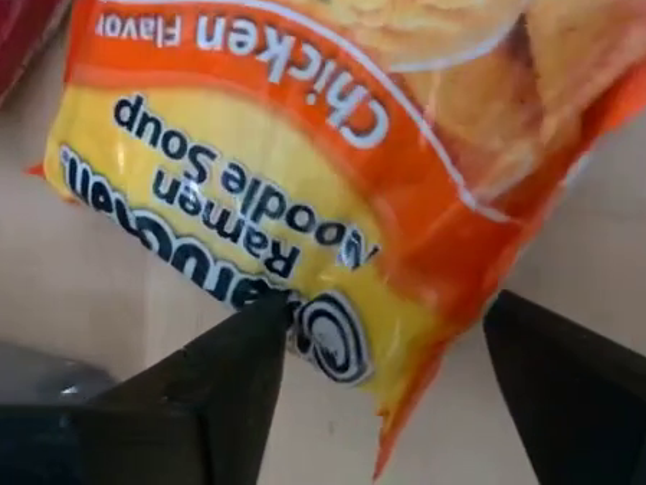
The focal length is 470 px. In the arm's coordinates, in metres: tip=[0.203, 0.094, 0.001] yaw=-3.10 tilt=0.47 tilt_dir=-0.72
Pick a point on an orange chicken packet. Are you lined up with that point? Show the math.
Orange chicken packet: at (351, 156)
Going straight down, the gripper lands at: (383, 307)
Offset right in the picture ≈ 0.000 m
Offset up in the picture ≈ 0.033 m
Picture right, in the arm's axes = (cos(yaw), sin(yaw)) = (cos(-3.10), sin(-3.10)) = (-0.999, -0.042)
Picture up, in the arm's axes = (-sin(yaw), cos(yaw)) = (0.042, -0.999)
Move = offset right × picture right + offset up × picture up = 0.000 × (-0.999, -0.042) + 0.033 × (0.042, -0.999) = (0.001, -0.033) m
New position = tip + move = (0.203, 0.094) + (0.001, -0.033) = (0.204, 0.061) m
Distance to move = √(0.001² + (-0.033)²) = 0.033 m
Lined up (within 0.02 m)? 0.033 ≥ 0.02, so no
